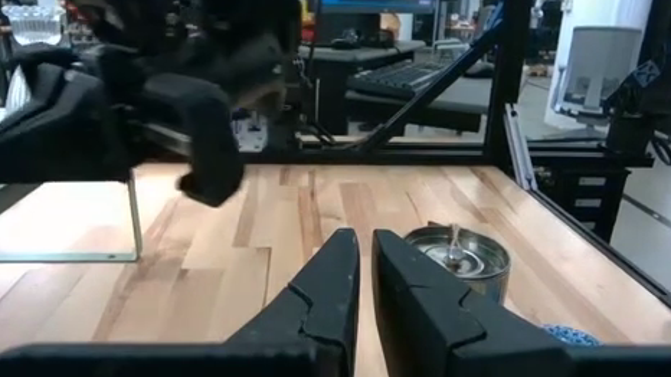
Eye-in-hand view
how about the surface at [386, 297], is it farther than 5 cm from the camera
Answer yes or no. yes
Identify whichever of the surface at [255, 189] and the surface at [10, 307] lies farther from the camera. the surface at [255, 189]
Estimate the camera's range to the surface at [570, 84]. ~251.2 cm
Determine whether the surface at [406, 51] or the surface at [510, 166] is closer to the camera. the surface at [510, 166]
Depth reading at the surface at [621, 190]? ~73.8 cm
